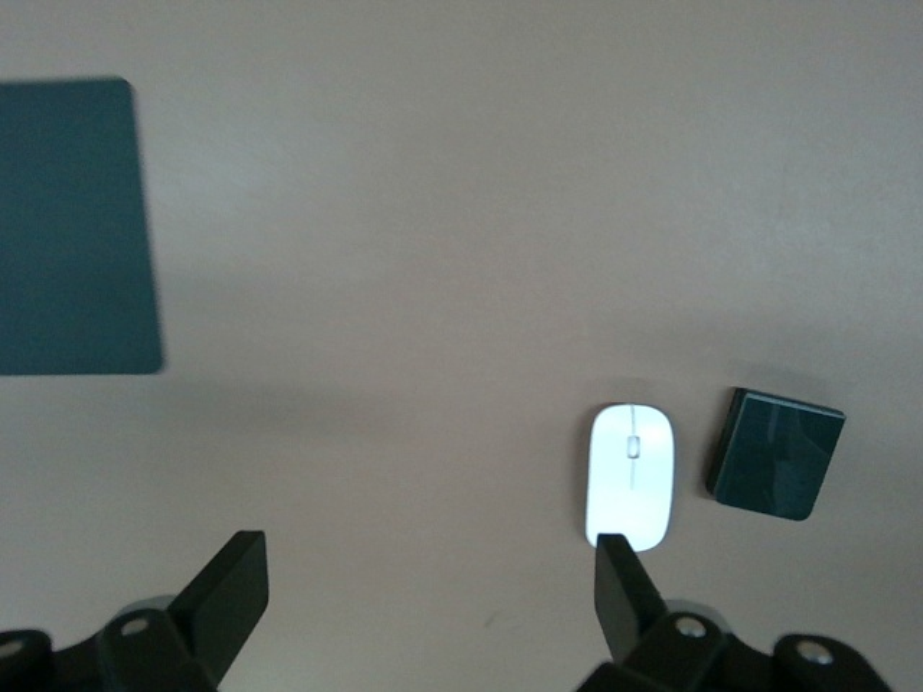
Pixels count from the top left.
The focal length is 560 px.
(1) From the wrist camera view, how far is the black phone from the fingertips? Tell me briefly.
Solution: Something like 320 mm.
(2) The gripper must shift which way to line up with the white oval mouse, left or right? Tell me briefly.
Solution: Right, that's it.
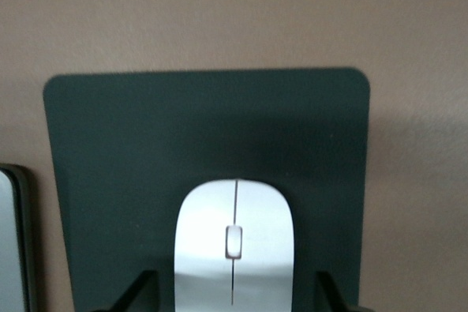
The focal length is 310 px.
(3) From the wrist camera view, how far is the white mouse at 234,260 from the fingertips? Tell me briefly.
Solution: Something like 24 mm.
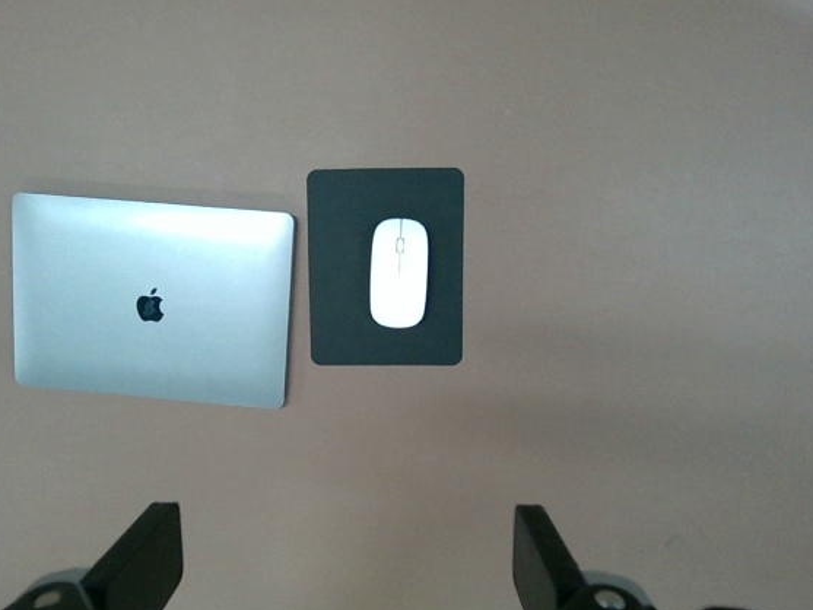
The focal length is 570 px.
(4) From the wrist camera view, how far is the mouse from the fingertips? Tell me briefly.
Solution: Something like 439 mm.
